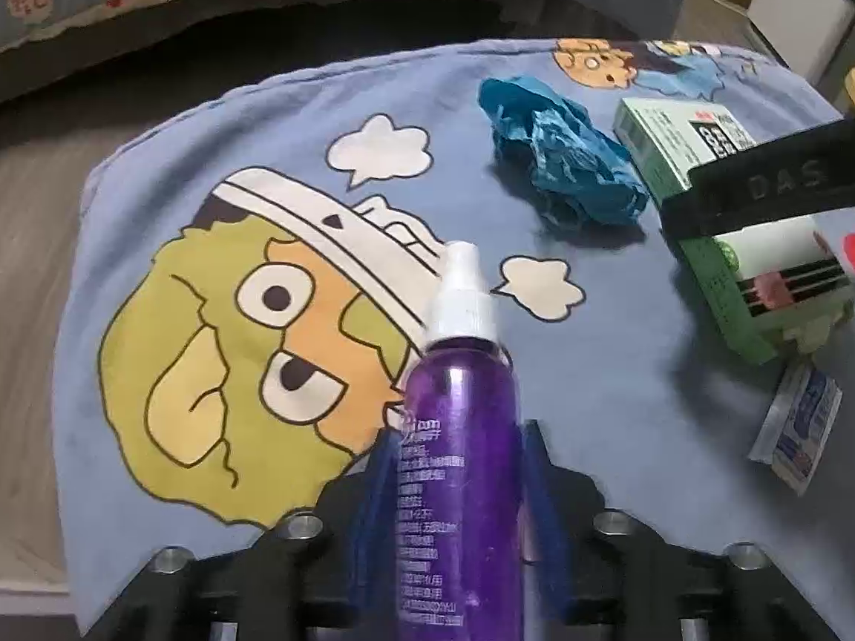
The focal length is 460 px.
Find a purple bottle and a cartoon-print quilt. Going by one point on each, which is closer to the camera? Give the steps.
Purple bottle: at (458, 568), depth ≈ 9.2 cm
Cartoon-print quilt: at (256, 274), depth ≈ 15.6 cm
Comparison: 9.2 < 15.6
Closer: purple bottle
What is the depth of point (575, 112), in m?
0.17
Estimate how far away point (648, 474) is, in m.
0.13
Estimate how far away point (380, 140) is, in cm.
18.9
